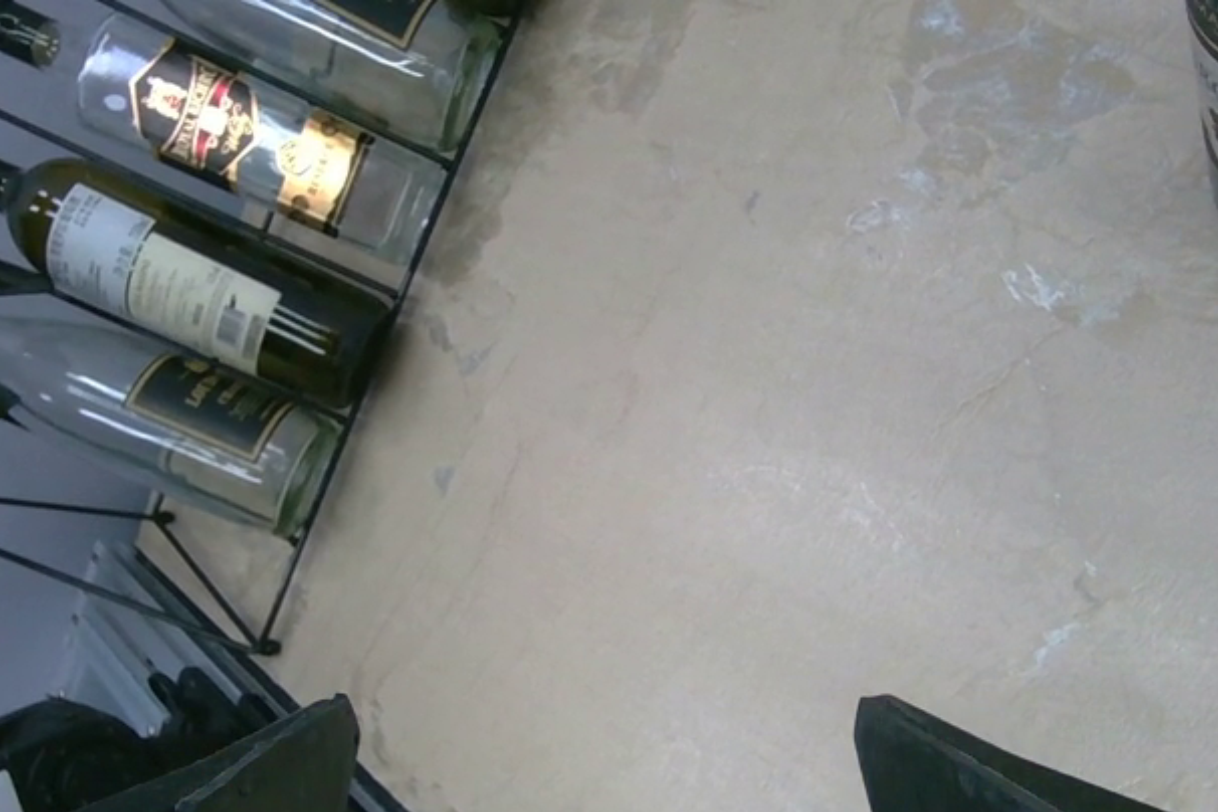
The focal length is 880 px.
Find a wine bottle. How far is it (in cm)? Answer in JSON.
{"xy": [131, 256], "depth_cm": 48.0}
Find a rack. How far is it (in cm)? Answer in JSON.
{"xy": [244, 644], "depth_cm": 60.7}
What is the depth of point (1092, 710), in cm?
30.1
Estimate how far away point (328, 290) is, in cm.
51.2
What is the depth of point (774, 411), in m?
0.392
